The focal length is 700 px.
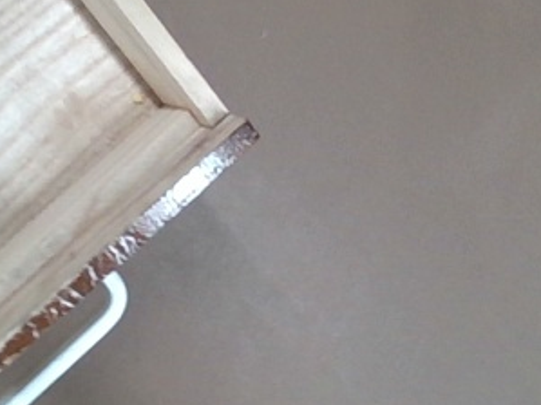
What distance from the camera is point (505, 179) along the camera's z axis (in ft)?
1.83

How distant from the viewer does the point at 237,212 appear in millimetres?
479

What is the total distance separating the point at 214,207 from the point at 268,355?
0.12 metres

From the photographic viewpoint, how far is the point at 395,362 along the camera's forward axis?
1.784 feet

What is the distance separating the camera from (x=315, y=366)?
0.52m

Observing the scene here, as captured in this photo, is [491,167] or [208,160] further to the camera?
[491,167]

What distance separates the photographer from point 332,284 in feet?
1.69

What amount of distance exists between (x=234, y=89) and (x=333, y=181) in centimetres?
9.8

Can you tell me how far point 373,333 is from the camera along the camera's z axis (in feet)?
1.75

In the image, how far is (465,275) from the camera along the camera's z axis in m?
0.56

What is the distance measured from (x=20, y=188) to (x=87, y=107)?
4.8 cm

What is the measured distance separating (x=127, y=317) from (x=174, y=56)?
0.761ft

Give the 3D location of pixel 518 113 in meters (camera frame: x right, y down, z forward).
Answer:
(0.185, -0.067, 0.554)

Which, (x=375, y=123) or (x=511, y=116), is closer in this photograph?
(x=375, y=123)

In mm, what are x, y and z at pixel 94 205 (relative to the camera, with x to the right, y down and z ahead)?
(-74, 1, 289)

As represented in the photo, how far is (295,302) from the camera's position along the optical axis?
1.657 feet

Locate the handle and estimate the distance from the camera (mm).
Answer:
(42, 373), 297 mm

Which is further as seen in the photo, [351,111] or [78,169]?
[351,111]
